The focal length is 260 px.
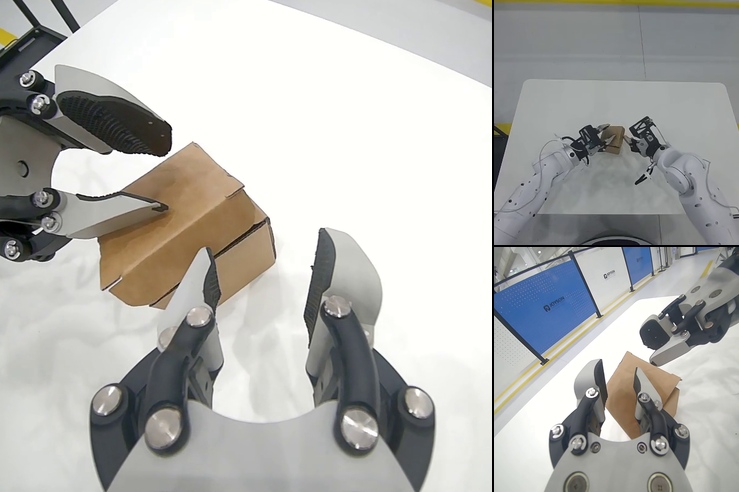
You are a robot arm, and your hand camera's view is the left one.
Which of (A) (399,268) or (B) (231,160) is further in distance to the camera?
(B) (231,160)

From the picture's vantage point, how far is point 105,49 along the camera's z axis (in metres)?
0.379

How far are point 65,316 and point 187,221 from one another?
0.589 ft

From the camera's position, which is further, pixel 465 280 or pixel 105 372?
pixel 105 372

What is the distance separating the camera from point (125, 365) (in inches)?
8.81

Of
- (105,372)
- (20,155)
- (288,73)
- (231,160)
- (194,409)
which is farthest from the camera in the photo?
(288,73)

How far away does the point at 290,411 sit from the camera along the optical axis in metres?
0.191

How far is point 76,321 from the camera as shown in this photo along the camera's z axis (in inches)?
9.60

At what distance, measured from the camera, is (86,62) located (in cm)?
37.5

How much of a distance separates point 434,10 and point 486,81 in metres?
0.542

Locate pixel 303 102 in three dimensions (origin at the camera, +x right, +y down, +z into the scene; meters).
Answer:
(0.061, -0.157, 0.286)

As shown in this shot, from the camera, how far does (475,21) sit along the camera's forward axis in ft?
3.554

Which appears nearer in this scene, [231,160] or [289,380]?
[289,380]

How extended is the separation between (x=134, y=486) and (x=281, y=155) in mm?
258

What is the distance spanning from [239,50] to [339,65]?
0.130 meters

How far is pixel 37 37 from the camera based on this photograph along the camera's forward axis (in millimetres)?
844

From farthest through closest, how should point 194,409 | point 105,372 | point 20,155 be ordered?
point 105,372 → point 20,155 → point 194,409

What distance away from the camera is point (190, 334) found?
83 millimetres

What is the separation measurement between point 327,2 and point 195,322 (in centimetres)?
183.3

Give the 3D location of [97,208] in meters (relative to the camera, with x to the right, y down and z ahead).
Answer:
(-0.071, -0.016, 0.131)

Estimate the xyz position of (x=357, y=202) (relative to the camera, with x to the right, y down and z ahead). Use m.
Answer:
(0.101, -0.036, 0.235)

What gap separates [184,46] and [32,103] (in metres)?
0.306

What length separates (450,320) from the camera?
18.9 cm
